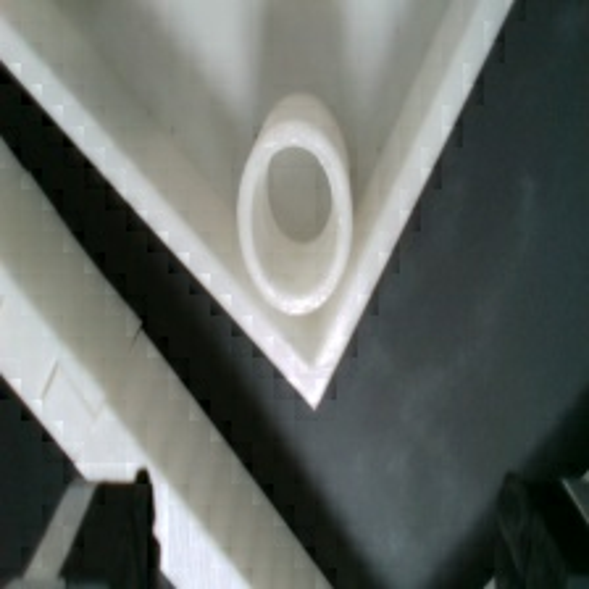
The distance between the lens and the white strip near column 159, row 395 is 15.2 cm.
From the viewpoint of this photo, the spot at column 195, row 553 is 14.4 cm away.
The z-distance from the camera to the spot at column 569, row 435 is 16.0 cm.
The spot at column 111, row 474 has a depth from the camera of 14.2 cm.
As for the spot at column 227, row 437 and the spot at column 124, row 56, the farther away is the spot at column 227, row 437.
